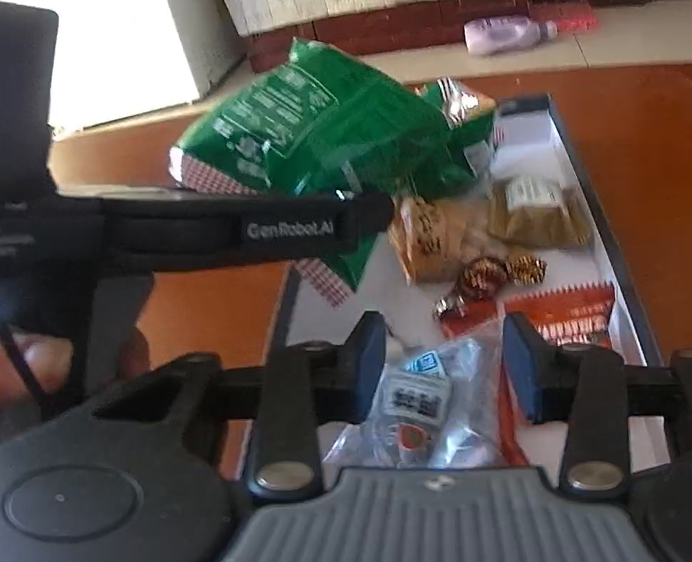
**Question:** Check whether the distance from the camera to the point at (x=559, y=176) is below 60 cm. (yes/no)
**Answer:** yes

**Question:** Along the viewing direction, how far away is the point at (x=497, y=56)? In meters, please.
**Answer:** I'd estimate 1.627 m.

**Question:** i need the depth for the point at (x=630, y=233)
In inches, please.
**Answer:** The camera is 11.9 in from the point at (x=630, y=233).

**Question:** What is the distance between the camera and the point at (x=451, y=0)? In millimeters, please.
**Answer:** That's 1667 mm.

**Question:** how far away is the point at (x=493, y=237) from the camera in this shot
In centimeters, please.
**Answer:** Roughly 27.9 cm from the viewpoint.

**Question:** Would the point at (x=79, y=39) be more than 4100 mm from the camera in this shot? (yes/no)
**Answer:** no

